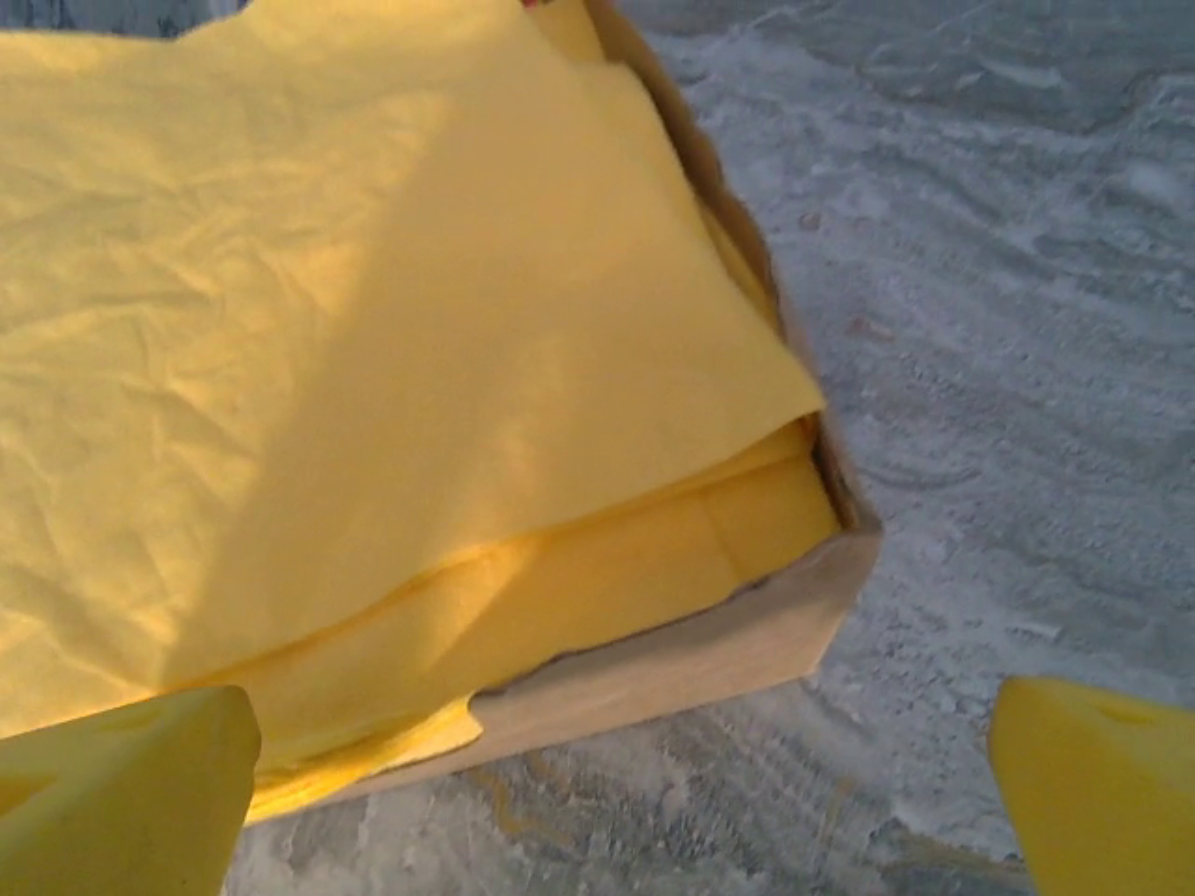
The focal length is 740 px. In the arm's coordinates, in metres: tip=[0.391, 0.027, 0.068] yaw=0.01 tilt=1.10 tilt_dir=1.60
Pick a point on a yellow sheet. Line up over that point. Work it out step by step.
Yellow sheet: pixel (366, 325)
Going straight down, the gripper lands at: (625, 811)
Offset right in the image ≈ -0.046 m
Offset up in the image ≈ 0.072 m
Image right, in the arm's axes = (cos(yaw), sin(yaw)) = (cos(0.01), sin(0.01)) = (1.000, 0.010)
Image up, in the arm's axes = (-sin(yaw), cos(yaw)) = (-0.010, 1.000)
Move = offset right * image right + offset up * image up = -0.046 * (1.000, 0.010) + 0.072 * (-0.010, 1.000) = (-0.047, 0.072) m
New position = tip + move = (0.391, 0.027) + (-0.047, 0.072) = (0.344, 0.099) m
Distance to move = sqrt((-0.047)^2 + 0.072^2) = 0.086 m
Lined up to begin with (within 0.02 m)? 0.086 >= 0.02, so no
